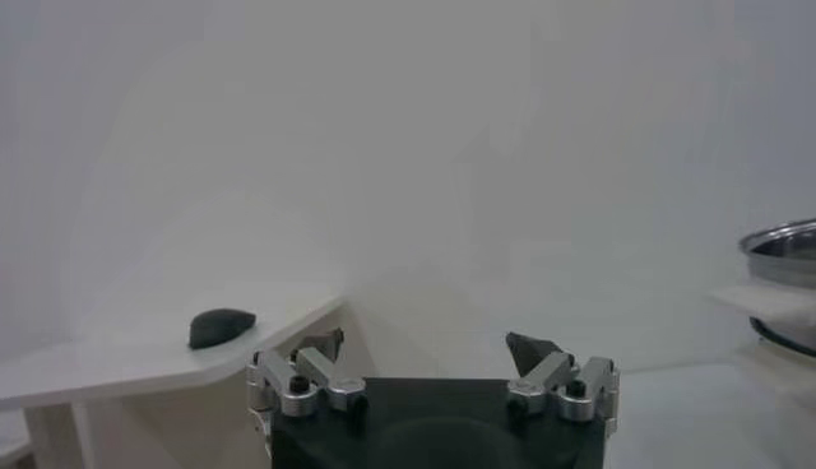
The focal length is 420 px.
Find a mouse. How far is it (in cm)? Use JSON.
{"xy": [219, 324], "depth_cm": 54.7}
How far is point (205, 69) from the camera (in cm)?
72.7
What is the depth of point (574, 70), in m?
0.620
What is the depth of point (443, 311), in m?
0.708
